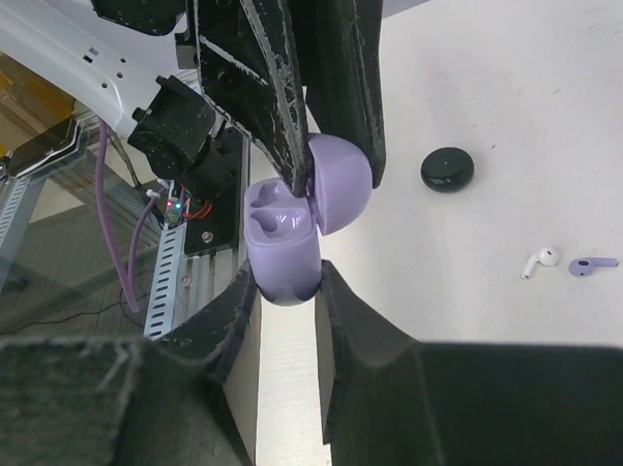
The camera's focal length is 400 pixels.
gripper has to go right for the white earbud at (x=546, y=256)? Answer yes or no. Yes
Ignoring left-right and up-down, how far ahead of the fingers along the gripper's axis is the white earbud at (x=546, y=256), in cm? Roughly 9.8 cm.
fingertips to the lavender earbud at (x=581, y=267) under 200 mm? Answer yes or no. No
